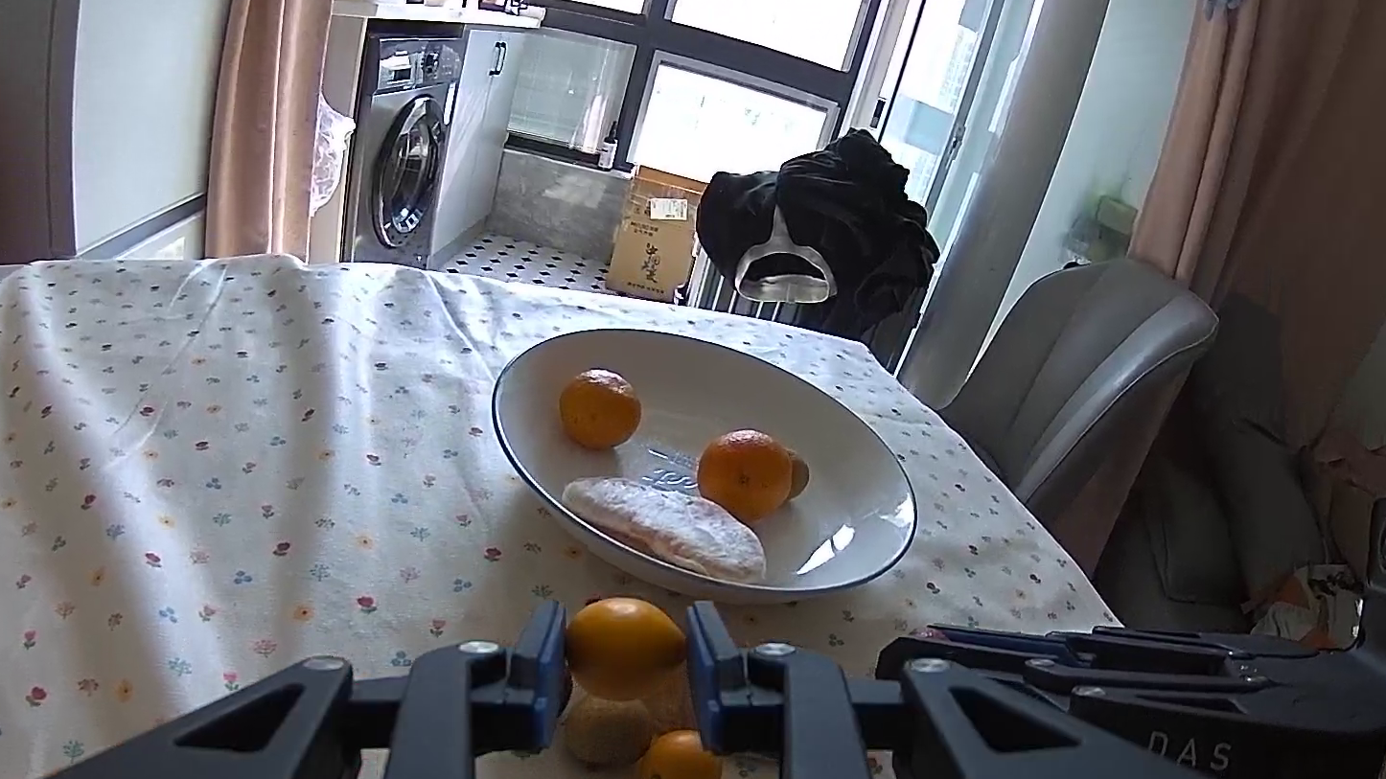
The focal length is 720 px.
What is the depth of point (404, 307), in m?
0.456
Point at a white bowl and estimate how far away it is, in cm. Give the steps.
Location: (847, 529)
Endpoints: (492, 397), (910, 541)
Apparent size = √((910 - 492)² + (541 - 397)²) = 442 px
Physical size ≈ 19.8 cm
Distance from the camera = focal length × physical size / apparent size = 720 × 19.8 / 442 = 32.3 cm
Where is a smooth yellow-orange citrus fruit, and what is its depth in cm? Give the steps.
Location: (597, 403)
Endpoints: (559, 409), (640, 409)
Apparent size = 640 - 559 = 81 px
Physical size ≈ 3.9 cm
Distance from the camera = focal length × physical size / apparent size = 720 × 3.9 / 81 = 34.7 cm
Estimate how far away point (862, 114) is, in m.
2.388
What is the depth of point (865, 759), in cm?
7.0
